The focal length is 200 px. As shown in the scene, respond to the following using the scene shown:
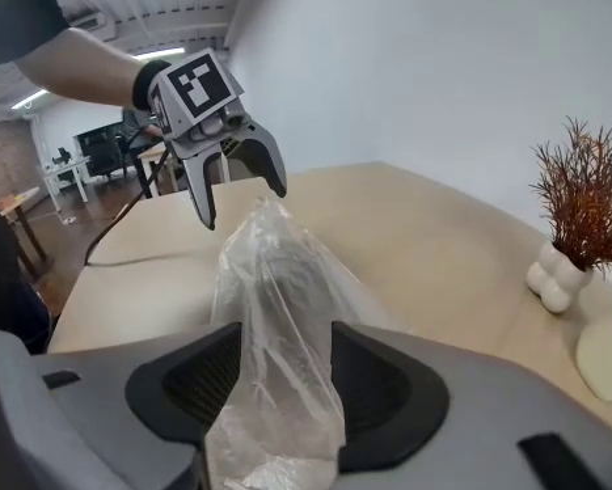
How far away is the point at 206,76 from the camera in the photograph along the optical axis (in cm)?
14.2

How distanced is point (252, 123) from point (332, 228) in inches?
9.14

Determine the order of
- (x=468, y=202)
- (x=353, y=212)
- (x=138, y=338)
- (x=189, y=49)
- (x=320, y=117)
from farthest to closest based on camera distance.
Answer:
(x=189, y=49), (x=320, y=117), (x=468, y=202), (x=353, y=212), (x=138, y=338)

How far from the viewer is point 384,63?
0.627 metres

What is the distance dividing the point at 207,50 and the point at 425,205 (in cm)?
54.4

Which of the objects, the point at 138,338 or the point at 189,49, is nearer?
the point at 138,338

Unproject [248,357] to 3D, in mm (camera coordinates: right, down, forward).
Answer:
(-55, 113, 182)

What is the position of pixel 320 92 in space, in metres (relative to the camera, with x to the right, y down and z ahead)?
(0.111, -0.977, 1.062)

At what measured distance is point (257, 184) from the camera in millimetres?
575

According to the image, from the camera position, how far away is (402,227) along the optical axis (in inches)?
15.10

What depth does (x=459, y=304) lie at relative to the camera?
23.0 centimetres

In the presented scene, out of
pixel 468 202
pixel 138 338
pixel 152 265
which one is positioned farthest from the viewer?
pixel 468 202

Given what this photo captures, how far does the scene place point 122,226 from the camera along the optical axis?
363 millimetres

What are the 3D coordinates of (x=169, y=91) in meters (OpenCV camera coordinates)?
(-0.125, -0.141, 0.126)

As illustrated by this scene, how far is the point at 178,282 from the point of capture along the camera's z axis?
9.92 inches

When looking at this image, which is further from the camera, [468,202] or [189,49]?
[189,49]

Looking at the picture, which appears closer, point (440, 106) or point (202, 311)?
point (202, 311)

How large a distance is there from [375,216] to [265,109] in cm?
218.6

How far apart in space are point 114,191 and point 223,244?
4.068m

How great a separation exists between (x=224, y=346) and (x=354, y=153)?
3.653 ft

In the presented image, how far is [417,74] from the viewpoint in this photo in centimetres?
54.2

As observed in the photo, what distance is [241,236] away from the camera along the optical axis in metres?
0.338

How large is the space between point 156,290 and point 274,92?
82.08 inches
